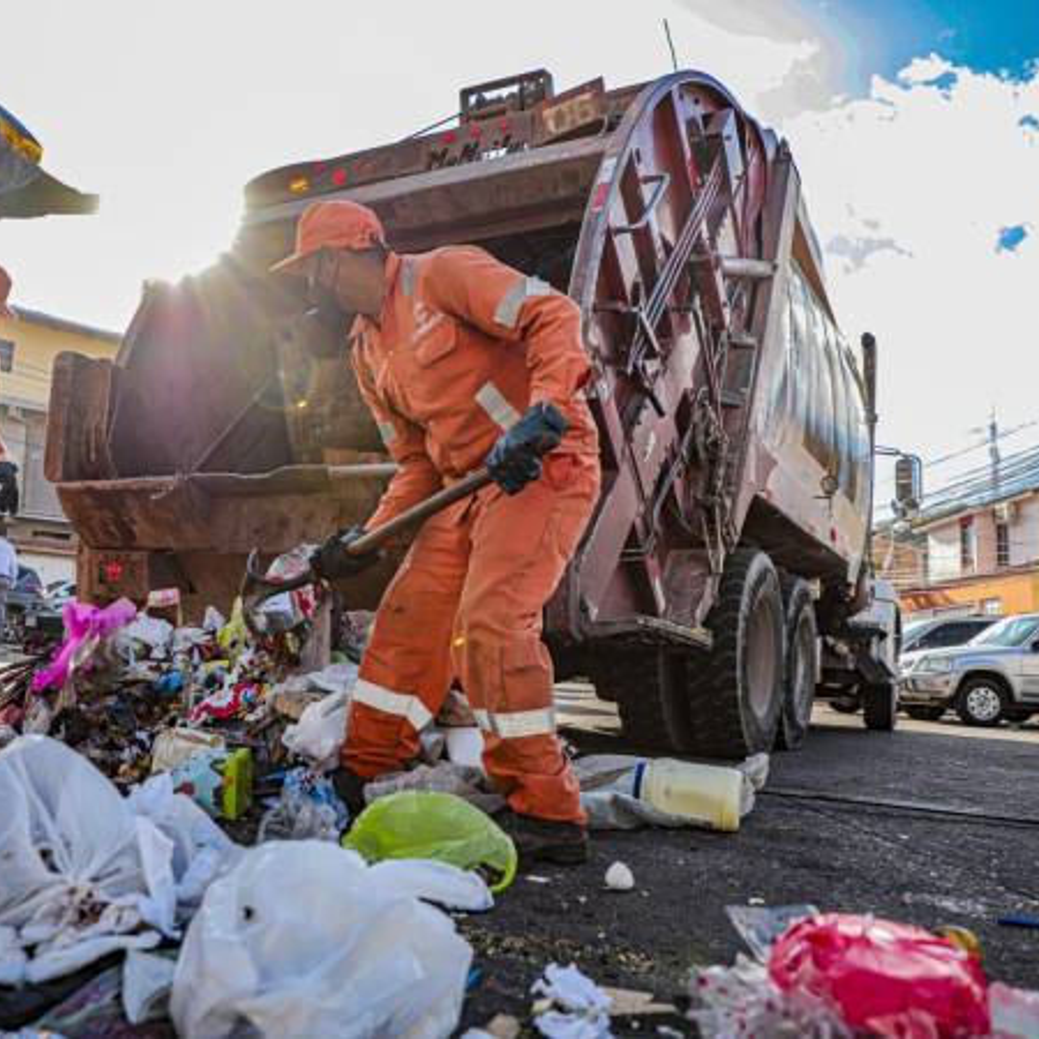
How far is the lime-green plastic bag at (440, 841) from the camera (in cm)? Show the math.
Opposite edges: (349, 828), (518, 869)
Physical size ~ 33.4 cm
Size in pixels = sqrt((518 - 349)**2 + (869 - 828)**2) = 174 px
Focal length ~ 990 px
Distance = focal length * physical size / size in pixels = 990 * 33.4 / 174 = 190.0 cm
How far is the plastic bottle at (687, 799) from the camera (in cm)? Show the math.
Opposite edges: (640, 787), (746, 801)
Physical size ~ 27.9 cm
Size in pixels = sqrt((746 - 640)**2 + (801 - 787)**2) = 107 px
Distance = focal length * physical size / size in pixels = 990 * 27.9 / 107 = 258.1 cm
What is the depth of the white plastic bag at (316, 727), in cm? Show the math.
Opposite edges: (328, 694), (328, 765)
Physical size ~ 18.1 cm
Size in pixels = 765 - 694 = 71 px
Distance = focal length * physical size / size in pixels = 990 * 18.1 / 71 = 252.4 cm
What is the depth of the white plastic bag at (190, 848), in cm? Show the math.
Opposite edges: (126, 796), (212, 882)
Physical size ~ 21.1 cm
Size in pixels = sqrt((212 - 126)**2 + (882 - 796)**2) = 122 px
Distance = focal length * physical size / size in pixels = 990 * 21.1 / 122 = 171.2 cm
